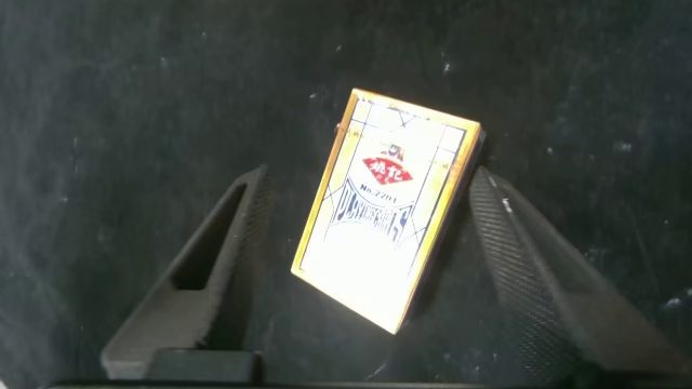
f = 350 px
Operator: What's the depth of the card box near [386, 225] in this frame?
a) 0.156 m
b) 0.289 m
c) 0.534 m
d) 0.084 m
Robot: a)
Operator: Quick one: depth of point [480, 41]?
a) 0.346 m
b) 0.155 m
c) 0.232 m
Robot: b)
Operator: Need to know the nearer one: point [38, 55] or point [545, 289].
a) point [545, 289]
b) point [38, 55]
Robot: a)
